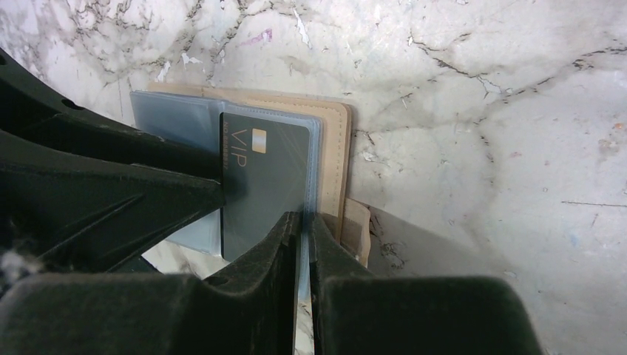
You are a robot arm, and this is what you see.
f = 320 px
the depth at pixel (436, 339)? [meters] The distance from the camera to pixel (436, 339) is 0.029 m.
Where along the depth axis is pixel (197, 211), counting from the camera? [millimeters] Along the camera's viewing axis, pixel (197, 211) is 158 mm out.
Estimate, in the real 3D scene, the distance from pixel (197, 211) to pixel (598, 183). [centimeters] The direct distance between pixel (197, 211) and pixel (598, 183) works out to 15.5 cm.
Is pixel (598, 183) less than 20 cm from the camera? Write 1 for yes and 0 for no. 1
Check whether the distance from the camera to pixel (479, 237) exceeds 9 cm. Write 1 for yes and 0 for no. 1
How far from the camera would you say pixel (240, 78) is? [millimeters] Measured from the camera, pixel (240, 78) is 169 mm away.
